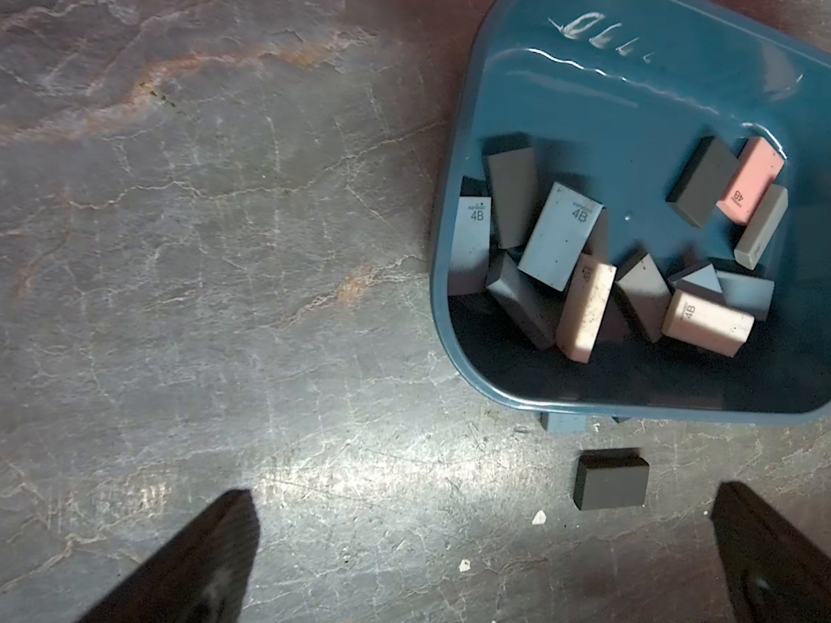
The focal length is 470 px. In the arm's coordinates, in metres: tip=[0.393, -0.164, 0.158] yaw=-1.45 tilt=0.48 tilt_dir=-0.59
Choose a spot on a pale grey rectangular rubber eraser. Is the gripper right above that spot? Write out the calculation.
Pale grey rectangular rubber eraser: pixel (468, 262)
Going straight down, the gripper lands at: (388, 321)
Offset right in the picture: about 0.037 m
Offset up in the picture: about 0.028 m
Picture right, in the arm's axes = (cos(yaw), sin(yaw)) = (cos(-1.45), sin(-1.45)) = (0.121, -0.993)
Picture up, in the arm's axes = (-sin(yaw), cos(yaw)) = (0.993, 0.121)
Move = offset right * picture right + offset up * picture up = 0.037 * (0.121, -0.993) + 0.028 * (0.993, 0.121) = (0.032, -0.033) m
Target = tip + move = (0.393, -0.164) + (0.032, -0.033) = (0.425, -0.197) m
Length of the move = sqrt(0.032^2 + (-0.033)^2) = 0.046 m
Lined up (within 0.02 m)? 0.046 >= 0.02, so no
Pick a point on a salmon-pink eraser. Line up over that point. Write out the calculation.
Salmon-pink eraser: pixel (760, 162)
Going straight down, the gripper lands at: (388, 321)
Offset right in the picture: about 0.219 m
Offset up in the picture: about 0.075 m
Picture right, in the arm's axes = (cos(yaw), sin(yaw)) = (cos(-1.45), sin(-1.45)) = (0.121, -0.993)
Picture up, in the arm's axes = (-sin(yaw), cos(yaw)) = (0.993, 0.121)
Move = offset right * picture right + offset up * picture up = 0.219 * (0.121, -0.993) + 0.075 * (0.993, 0.121) = (0.101, -0.208) m
Target = tip + move = (0.393, -0.164) + (0.101, -0.208) = (0.494, -0.372) m
Length of the move = sqrt(0.101^2 + (-0.208)^2) = 0.231 m
Lined up already (within 0.02 m)? 0.231 >= 0.02, so no
